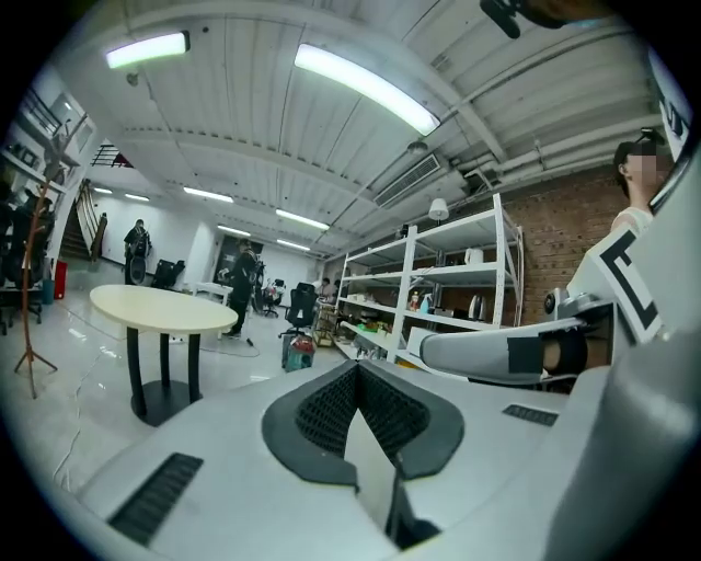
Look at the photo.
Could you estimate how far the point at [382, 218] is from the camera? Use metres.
The point at [382, 218] sits about 3.41 m away.
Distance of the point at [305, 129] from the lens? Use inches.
Depth: 61 in.
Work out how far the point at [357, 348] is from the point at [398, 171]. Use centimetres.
About 274 cm, straight-line.
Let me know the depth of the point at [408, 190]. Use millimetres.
2047 mm.
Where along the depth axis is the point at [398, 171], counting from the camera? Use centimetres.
The depth is 206 cm.
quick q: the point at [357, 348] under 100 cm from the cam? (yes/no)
no
